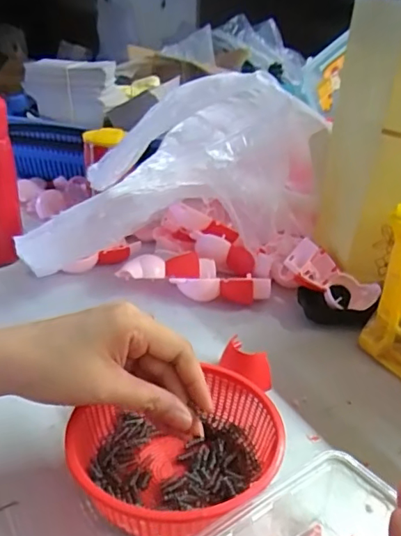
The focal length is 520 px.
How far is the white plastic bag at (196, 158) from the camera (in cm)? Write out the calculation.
Edges: (13, 239), (316, 197)
True size ≈ 31.4 cm
Size in the image = √((316 - 13)² + (239 - 197)²) = 306 px
Depth = focal length × true size / size in the image = 520 × 31.4 / 306 = 53.4 cm
